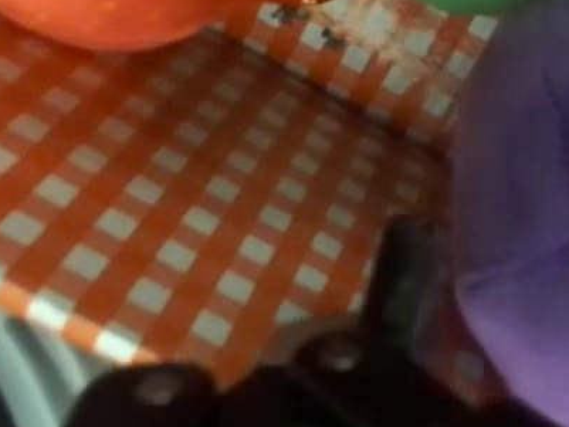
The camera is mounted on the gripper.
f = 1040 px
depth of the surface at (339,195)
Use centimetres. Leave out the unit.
21.1
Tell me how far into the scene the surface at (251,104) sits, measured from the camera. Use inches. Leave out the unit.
8.8
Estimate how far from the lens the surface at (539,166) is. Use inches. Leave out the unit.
5.8
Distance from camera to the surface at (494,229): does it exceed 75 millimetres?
Yes.
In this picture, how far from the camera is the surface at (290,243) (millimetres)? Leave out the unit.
193
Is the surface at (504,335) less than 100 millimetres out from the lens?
No.
